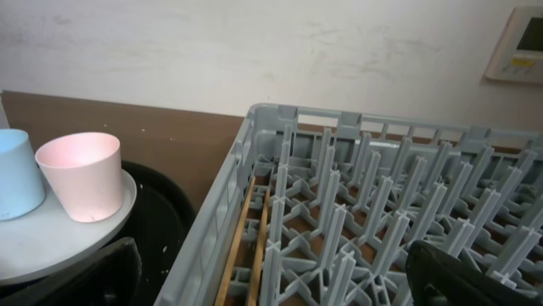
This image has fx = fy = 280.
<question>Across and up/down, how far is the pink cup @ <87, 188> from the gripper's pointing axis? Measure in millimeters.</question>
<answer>Move the gripper 188 millimeters to the left and 80 millimeters down.</answer>
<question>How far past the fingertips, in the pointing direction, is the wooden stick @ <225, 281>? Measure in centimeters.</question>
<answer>Still 10.5 centimeters.</answer>
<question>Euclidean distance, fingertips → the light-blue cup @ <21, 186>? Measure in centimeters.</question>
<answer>roughly 34.8 centimeters</answer>
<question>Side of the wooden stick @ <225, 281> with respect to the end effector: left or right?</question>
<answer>Confirmed: left.</answer>
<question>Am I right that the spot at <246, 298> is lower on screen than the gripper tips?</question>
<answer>Yes.</answer>
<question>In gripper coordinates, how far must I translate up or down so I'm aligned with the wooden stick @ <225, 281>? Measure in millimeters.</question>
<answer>Move 138 millimeters down.</answer>
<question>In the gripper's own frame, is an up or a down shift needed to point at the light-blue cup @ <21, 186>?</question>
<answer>You'd move down.</answer>
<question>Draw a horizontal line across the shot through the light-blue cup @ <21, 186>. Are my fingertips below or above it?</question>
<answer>In the shot, the fingertips are below the light-blue cup @ <21, 186>.</answer>
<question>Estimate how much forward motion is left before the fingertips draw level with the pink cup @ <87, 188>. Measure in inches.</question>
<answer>6.6 inches more.</answer>
